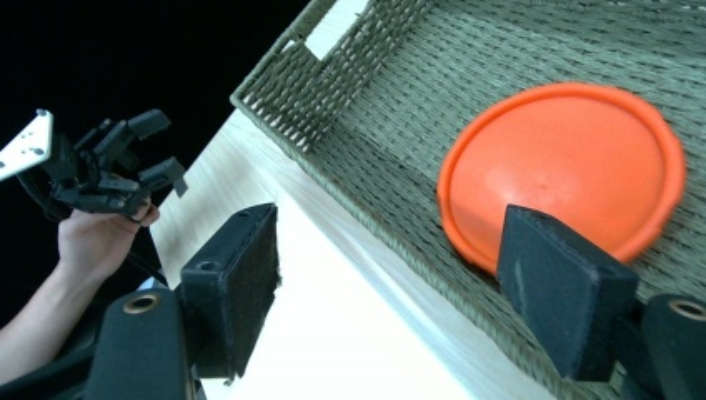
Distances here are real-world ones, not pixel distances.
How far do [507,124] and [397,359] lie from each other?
0.658ft

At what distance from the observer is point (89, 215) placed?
40.7cm

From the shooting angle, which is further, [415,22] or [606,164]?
[415,22]

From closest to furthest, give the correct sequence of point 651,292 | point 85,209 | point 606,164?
point 651,292 → point 606,164 → point 85,209

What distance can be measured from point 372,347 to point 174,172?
0.278 meters

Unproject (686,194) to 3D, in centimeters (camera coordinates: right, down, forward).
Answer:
(20.2, -0.4, 21.6)

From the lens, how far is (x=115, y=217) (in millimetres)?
469

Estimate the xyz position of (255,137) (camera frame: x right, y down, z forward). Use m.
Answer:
(-0.139, -0.092, 0.523)

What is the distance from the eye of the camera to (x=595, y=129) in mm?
242

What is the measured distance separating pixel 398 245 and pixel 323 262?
193 millimetres

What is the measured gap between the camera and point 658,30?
262 mm

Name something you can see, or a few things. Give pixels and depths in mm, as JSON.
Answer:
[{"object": "orange disc", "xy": [563, 170], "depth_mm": 246}]

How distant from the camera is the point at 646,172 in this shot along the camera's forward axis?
21.7 cm

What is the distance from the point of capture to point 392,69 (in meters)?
0.406

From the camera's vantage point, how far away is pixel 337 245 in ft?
1.167

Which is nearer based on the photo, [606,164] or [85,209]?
[606,164]

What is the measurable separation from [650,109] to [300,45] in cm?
28.2

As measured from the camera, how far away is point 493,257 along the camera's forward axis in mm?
246
